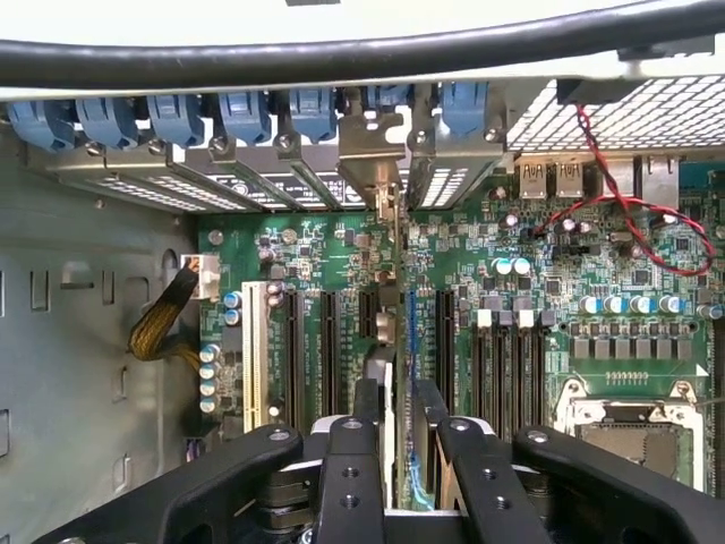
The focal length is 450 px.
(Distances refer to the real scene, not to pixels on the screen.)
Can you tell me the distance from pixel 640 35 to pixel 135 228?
0.200 m

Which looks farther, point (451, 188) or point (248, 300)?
point (248, 300)

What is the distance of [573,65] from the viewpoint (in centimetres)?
8.8

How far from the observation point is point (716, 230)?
22.9 centimetres

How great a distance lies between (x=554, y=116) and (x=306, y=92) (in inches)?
3.57

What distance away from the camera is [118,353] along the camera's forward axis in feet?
0.630

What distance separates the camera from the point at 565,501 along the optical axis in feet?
0.321

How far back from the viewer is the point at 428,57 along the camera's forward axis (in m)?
0.089

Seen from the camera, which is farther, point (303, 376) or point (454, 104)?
point (303, 376)

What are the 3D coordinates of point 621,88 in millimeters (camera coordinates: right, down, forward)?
(59, -43, 100)

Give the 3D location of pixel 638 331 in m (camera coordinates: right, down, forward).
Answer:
(0.145, 0.028, 0.231)

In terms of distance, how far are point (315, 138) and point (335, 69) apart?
0.125 feet

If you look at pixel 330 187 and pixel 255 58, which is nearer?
pixel 255 58

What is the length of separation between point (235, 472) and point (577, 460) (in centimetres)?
7.2

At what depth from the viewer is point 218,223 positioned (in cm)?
25.1

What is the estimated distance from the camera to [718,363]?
0.229 metres

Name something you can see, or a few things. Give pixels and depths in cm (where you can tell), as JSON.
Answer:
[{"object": "CPU socket", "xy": [636, 408], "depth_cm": 23.1}, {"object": "gpu", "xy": [399, 340]}, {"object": "green motherboard", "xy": [568, 272], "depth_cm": 23.5}]

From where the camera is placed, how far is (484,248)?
0.783ft
